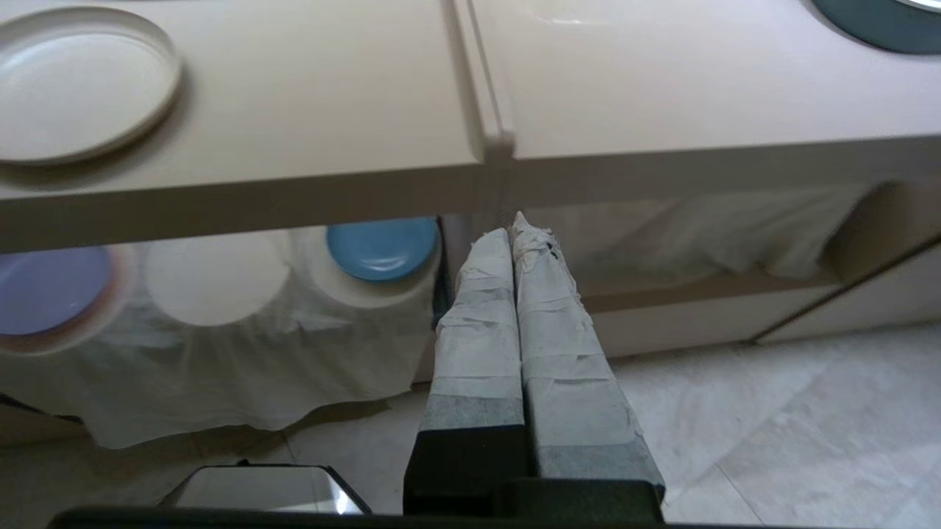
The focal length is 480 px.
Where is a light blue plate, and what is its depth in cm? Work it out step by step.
Location: (384, 248)
Endpoints: (331, 255), (435, 246)
Size in pixels = √((435 - 331)² + (255 - 246)²) = 104 px
True size ≈ 18.3 cm
Depth = focal length · true size / size in pixels = 480 · 18.3 / 104 = 84.5 cm
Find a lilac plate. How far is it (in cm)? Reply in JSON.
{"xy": [54, 281], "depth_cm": 78.4}
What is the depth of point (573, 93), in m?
0.51
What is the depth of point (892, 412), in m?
1.33
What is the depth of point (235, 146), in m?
0.43
